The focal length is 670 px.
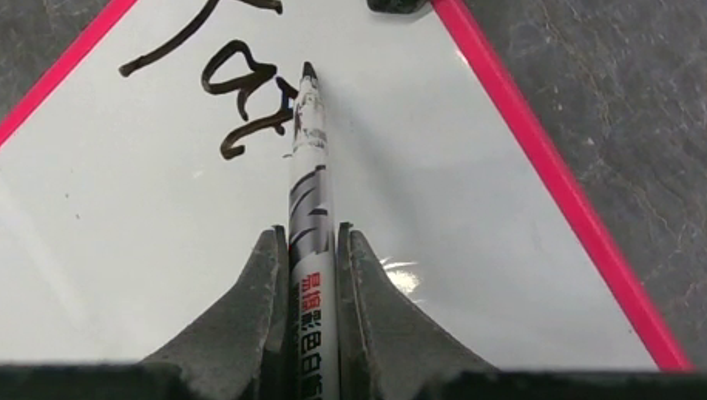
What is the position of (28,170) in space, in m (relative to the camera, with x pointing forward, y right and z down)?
(0.243, -0.121, -0.011)

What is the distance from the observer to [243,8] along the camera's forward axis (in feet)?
0.61

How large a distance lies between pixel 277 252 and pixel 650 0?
368 millimetres

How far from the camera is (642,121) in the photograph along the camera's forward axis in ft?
1.31

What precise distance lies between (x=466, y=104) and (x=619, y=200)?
25.9 centimetres

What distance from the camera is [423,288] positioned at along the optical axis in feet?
0.60

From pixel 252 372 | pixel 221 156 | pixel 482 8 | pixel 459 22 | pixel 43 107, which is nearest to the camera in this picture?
pixel 252 372

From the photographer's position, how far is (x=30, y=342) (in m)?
0.28

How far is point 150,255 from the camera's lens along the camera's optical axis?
227 millimetres

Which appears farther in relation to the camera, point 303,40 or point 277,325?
point 303,40

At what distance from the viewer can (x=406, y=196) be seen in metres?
0.18

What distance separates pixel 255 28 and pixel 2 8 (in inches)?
9.01

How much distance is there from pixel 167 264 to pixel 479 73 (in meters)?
0.12

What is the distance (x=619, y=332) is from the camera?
0.542 feet

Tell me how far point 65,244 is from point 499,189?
165 mm

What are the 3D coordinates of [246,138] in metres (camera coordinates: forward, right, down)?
(0.197, -0.032, -0.018)

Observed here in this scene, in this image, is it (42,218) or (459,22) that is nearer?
(459,22)

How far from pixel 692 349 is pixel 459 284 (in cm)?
27.4

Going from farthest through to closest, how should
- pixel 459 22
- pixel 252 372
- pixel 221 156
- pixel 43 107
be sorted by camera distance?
pixel 43 107 → pixel 221 156 → pixel 459 22 → pixel 252 372

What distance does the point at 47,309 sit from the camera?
26.4 centimetres

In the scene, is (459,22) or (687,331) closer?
(459,22)

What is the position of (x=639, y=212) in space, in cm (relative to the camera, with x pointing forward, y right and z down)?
(39.2, 16.5, 0.7)

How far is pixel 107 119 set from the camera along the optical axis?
219mm
